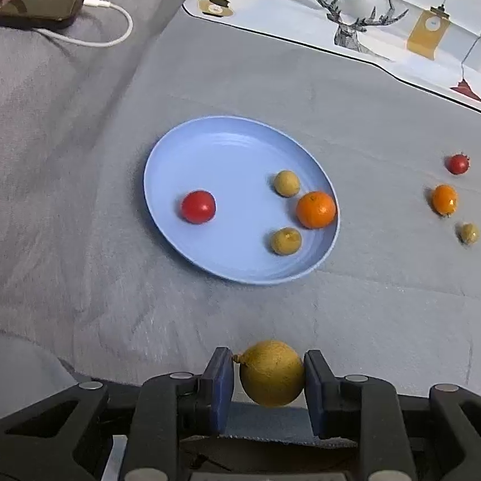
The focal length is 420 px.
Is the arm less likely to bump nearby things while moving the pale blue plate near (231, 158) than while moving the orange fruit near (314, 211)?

no

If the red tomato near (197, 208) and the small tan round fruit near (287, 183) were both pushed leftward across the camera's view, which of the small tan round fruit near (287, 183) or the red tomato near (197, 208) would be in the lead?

the red tomato

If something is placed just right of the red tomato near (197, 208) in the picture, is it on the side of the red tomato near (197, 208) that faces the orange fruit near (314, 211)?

yes

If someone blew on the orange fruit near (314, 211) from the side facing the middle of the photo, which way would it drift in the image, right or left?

right

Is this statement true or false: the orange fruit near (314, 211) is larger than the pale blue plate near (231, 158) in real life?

false

